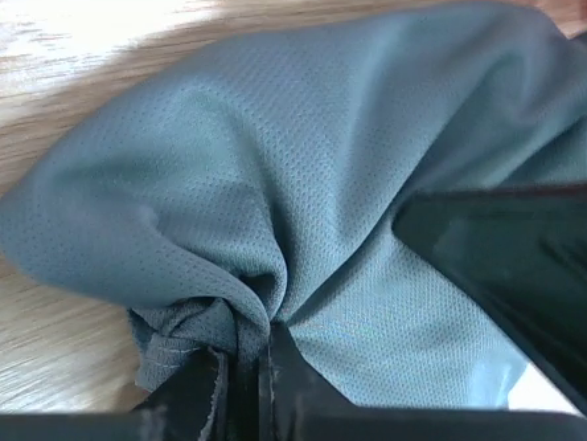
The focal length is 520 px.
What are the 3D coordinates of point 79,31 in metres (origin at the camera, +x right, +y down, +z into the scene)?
(-0.040, -0.035, 0.097)

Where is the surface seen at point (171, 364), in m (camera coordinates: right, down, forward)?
(-0.026, 0.031, 0.108)

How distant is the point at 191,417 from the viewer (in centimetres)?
7.3

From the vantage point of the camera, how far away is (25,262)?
0.312ft

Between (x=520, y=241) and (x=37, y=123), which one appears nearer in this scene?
(x=37, y=123)

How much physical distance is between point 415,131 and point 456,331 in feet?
0.199

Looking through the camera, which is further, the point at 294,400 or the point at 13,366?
the point at 13,366

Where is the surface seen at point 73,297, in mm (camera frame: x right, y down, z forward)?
(-51, 18, 116)

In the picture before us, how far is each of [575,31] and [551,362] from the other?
0.159 metres

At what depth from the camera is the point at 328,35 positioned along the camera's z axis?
0.414 feet

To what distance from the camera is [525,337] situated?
0.415 ft

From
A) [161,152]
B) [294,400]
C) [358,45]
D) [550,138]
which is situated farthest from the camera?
[550,138]

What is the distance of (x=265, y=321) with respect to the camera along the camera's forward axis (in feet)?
0.391

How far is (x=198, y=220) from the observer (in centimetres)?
11.0

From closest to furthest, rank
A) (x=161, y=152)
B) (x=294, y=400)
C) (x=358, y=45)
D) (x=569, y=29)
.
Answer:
(x=294, y=400), (x=161, y=152), (x=358, y=45), (x=569, y=29)

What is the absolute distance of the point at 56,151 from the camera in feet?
0.316

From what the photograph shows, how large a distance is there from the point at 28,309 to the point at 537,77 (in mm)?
143

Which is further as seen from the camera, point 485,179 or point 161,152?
point 485,179

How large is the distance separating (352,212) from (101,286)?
6.0 cm

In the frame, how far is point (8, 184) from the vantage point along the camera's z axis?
9.8 cm

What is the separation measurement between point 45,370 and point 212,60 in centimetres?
8.1

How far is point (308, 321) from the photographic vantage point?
127 mm

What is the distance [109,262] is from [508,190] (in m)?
0.088
